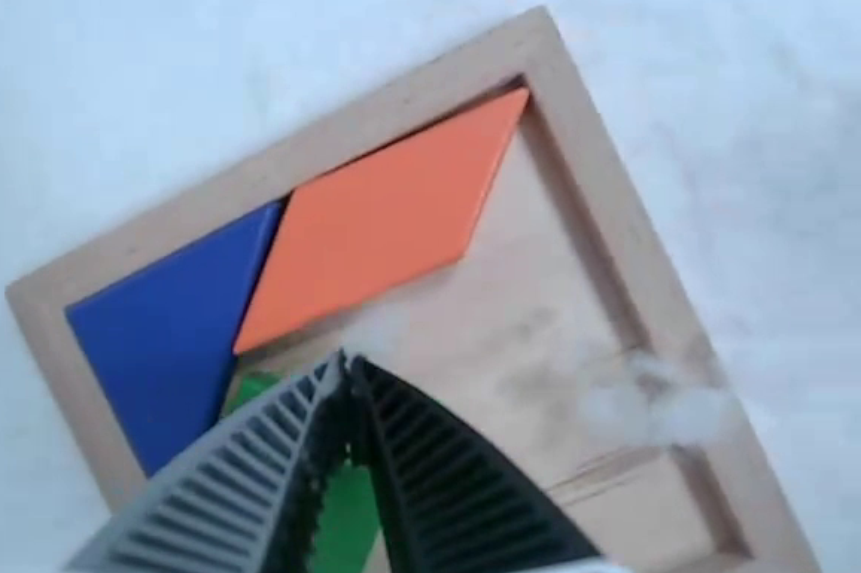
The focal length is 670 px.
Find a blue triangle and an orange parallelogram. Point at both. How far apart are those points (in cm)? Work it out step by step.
Blue triangle: pixel (170, 331), depth ≈ 14.5 cm
Orange parallelogram: pixel (388, 219), depth ≈ 13.8 cm
Difference in the image plane ≈ 5.2 cm
Depth difference = 14.5 − 13.8 = 0.7 cm
Distance = √(difference in the image plane² + depth difference²) = √(5.2² + 0.7²) = 5.2 cm
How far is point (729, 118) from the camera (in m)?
0.139
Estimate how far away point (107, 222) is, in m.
0.147
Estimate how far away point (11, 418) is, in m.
0.152
